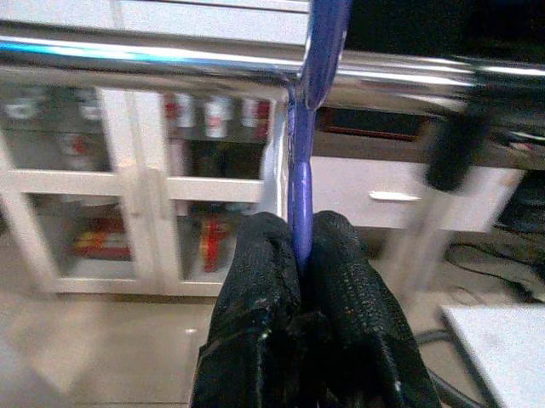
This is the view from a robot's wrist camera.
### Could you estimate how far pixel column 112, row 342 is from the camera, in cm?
93.6

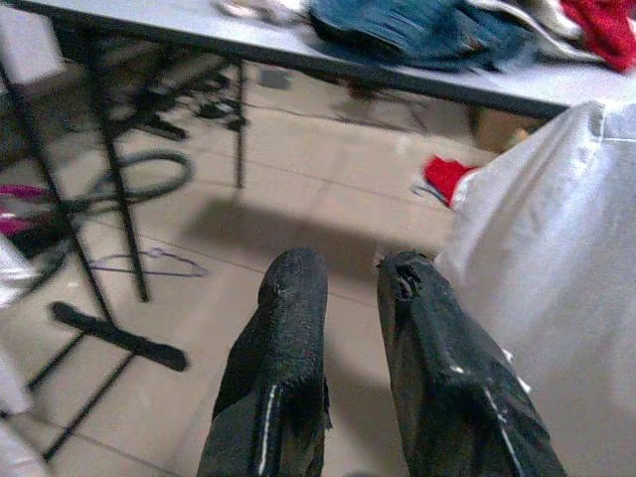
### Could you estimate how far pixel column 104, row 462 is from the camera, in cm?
78.1

